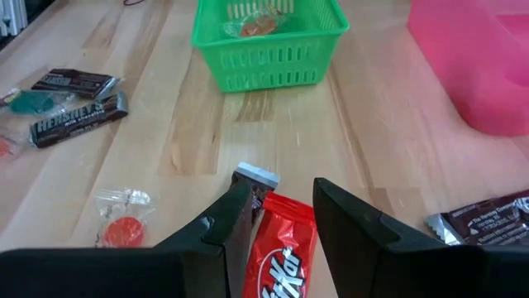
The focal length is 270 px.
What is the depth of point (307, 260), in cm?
13.7
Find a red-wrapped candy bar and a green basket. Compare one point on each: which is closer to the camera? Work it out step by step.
Red-wrapped candy bar: at (279, 247), depth ≈ 13.9 cm
Green basket: at (269, 37), depth ≈ 18.6 cm
Compare the depths: 13.9 < 18.6
Closer to the camera: red-wrapped candy bar
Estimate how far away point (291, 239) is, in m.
0.142
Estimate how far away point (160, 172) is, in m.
0.189
